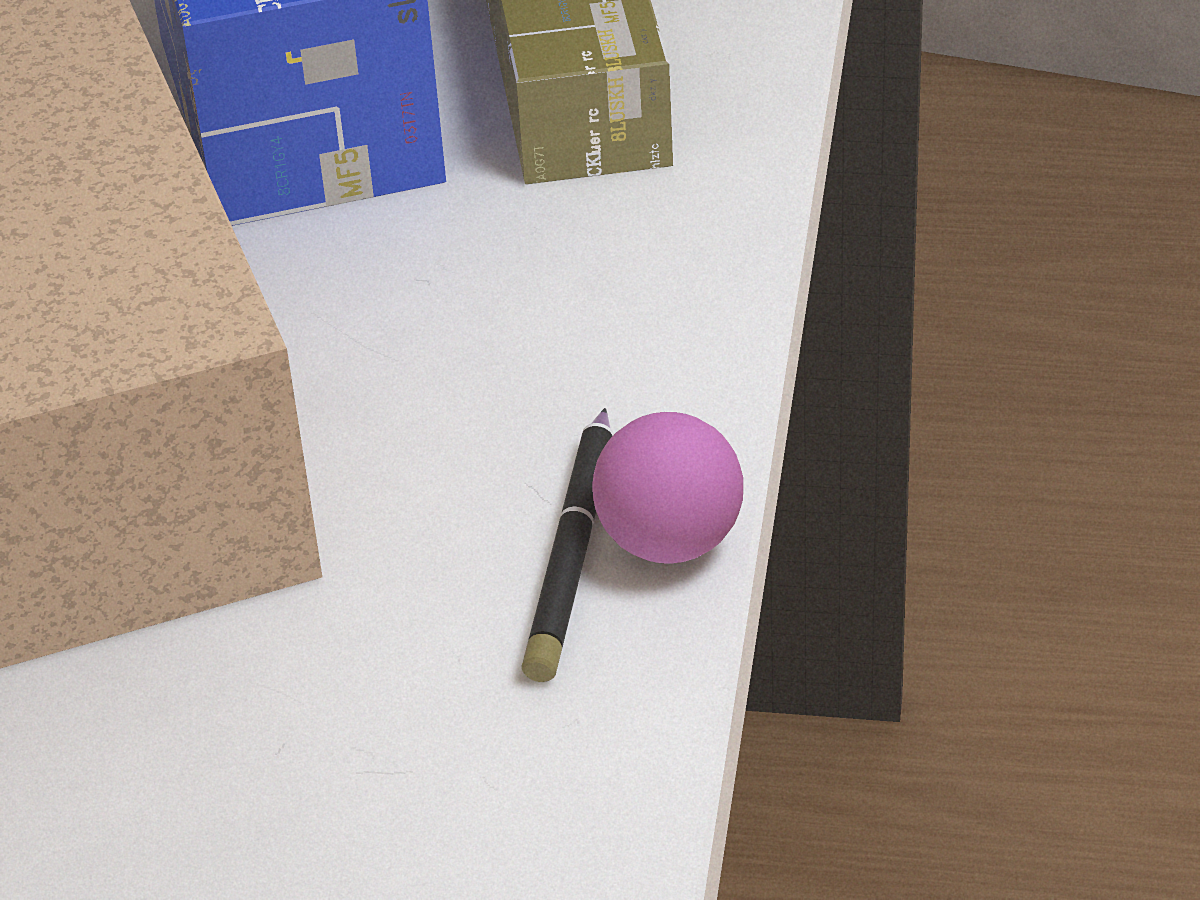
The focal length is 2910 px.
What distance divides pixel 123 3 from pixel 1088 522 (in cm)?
105.2

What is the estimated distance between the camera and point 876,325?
58.13 inches

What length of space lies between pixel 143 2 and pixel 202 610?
0.30 m

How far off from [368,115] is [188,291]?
0.16 m

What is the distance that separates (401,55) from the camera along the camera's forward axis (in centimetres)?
87.1

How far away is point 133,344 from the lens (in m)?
0.72

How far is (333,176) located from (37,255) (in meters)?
0.16

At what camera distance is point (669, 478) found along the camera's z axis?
0.75 metres

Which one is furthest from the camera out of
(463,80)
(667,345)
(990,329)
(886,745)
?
(990,329)

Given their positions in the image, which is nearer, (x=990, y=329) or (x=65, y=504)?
(x=65, y=504)

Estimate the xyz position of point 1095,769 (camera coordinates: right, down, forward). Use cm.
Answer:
(27.8, 17.9, 163.3)

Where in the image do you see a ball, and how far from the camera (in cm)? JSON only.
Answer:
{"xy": [668, 487], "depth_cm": 74.6}

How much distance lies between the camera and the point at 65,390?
0.71 m

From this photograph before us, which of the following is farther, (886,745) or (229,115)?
(886,745)

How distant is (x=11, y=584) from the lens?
73.9cm

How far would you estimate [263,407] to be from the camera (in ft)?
2.40

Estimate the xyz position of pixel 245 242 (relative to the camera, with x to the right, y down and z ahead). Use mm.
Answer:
(-108, -63, 888)

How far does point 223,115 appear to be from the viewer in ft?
2.85
